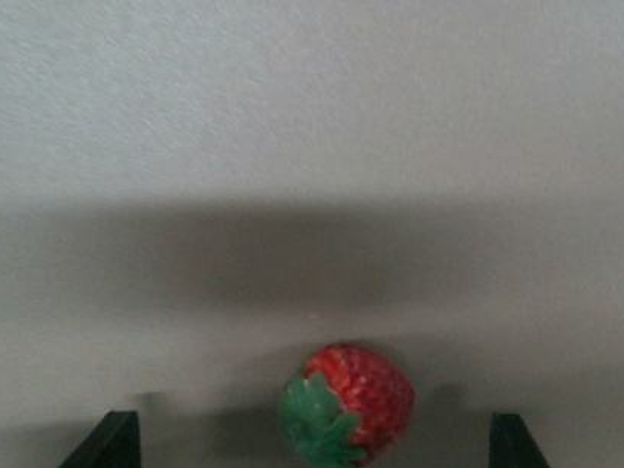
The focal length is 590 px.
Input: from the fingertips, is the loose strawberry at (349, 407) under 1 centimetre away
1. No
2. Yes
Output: 1
